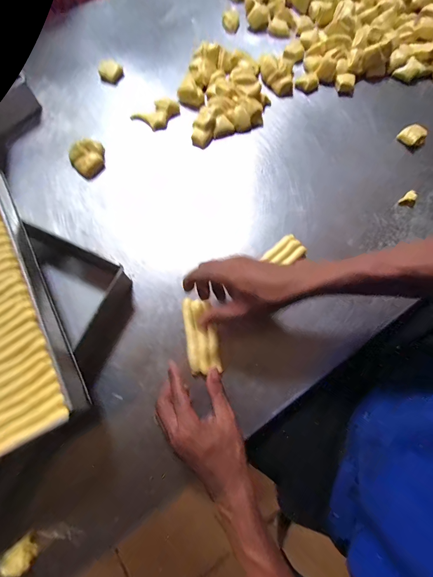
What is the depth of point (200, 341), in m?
0.399
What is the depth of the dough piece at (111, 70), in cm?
59.1
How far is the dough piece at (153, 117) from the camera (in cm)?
55.2
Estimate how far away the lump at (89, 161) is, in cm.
51.1
